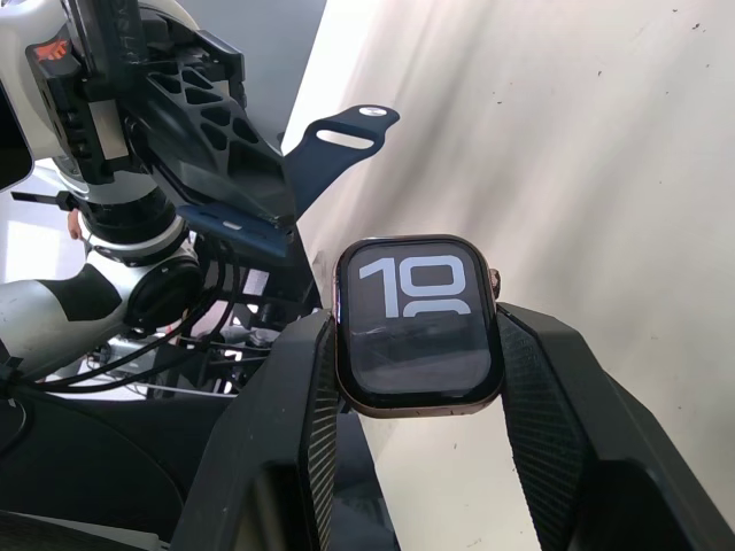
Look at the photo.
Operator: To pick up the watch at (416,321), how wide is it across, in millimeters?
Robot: Roughly 33 millimeters.
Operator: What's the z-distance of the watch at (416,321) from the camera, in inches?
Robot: It's roughly 3.7 inches from the lens.
